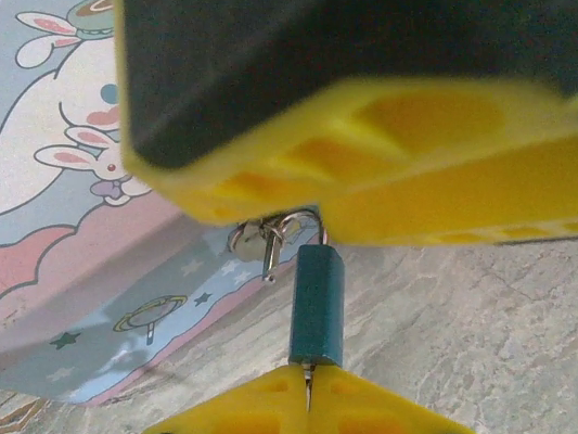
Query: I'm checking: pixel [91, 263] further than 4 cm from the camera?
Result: Yep
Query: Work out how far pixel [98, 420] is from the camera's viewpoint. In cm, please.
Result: 14.5 cm from the camera.
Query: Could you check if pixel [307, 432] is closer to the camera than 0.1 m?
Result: Yep
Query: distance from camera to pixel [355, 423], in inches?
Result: 2.7 in, roughly.
